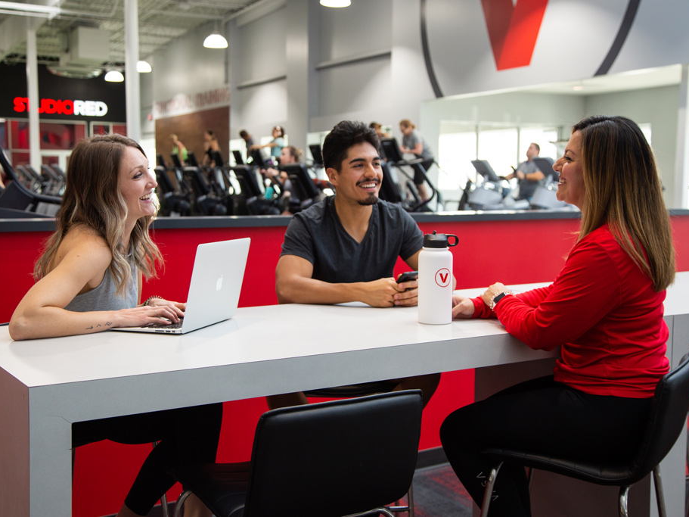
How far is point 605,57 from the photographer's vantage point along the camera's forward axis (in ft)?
26.1

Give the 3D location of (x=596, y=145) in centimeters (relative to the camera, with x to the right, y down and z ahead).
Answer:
(54, -24, 141)

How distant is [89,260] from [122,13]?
1403 centimetres

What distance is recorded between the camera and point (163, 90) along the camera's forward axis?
58.2 ft

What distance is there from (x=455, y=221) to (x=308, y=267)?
45.1 inches

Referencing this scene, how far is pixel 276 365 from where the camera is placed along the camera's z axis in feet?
3.71

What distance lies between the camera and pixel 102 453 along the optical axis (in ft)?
6.80

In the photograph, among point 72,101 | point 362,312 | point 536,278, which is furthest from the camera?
point 72,101

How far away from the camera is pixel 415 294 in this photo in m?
1.75

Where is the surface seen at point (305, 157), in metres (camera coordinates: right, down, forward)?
(-0.76, -1.95, 12.69)

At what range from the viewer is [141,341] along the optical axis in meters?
1.27

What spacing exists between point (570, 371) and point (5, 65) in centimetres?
1865

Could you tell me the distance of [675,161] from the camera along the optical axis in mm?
7995

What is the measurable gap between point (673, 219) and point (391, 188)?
231 centimetres

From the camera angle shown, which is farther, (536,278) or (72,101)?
(72,101)

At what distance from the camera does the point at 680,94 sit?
25.6 feet

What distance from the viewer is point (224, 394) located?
109cm

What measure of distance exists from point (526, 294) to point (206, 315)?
80 centimetres

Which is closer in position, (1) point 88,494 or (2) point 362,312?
(2) point 362,312

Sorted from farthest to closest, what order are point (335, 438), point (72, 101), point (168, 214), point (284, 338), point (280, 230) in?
point (72, 101), point (168, 214), point (280, 230), point (284, 338), point (335, 438)

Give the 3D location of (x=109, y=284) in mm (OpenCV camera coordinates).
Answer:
(-552, 60, 1542)

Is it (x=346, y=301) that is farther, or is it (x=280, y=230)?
(x=280, y=230)

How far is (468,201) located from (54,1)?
7.02 m
